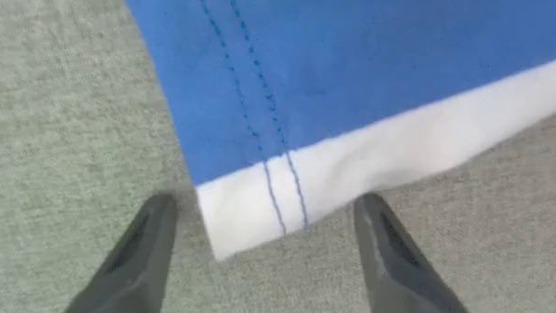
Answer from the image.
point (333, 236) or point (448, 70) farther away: point (333, 236)
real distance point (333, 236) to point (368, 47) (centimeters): 4.7
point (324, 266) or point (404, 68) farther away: point (324, 266)
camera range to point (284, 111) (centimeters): 8.7
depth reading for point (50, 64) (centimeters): 8.4
